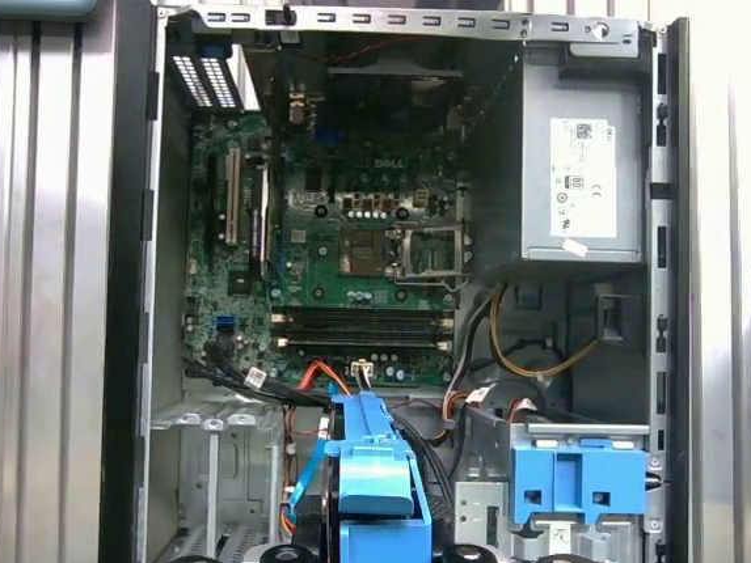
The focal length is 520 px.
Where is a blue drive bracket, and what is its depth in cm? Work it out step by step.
Pixel: (590, 478)
Edge pixels: (511, 481), (644, 481)
Apparent span = 644 - 511 = 133 px
Real span: about 8.2 cm
Distance = focal length * real span / apparent span = 520 * 8.2 / 133 = 32.1 cm
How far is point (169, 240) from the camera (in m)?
0.420
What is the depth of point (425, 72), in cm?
33.7
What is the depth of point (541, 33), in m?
0.325
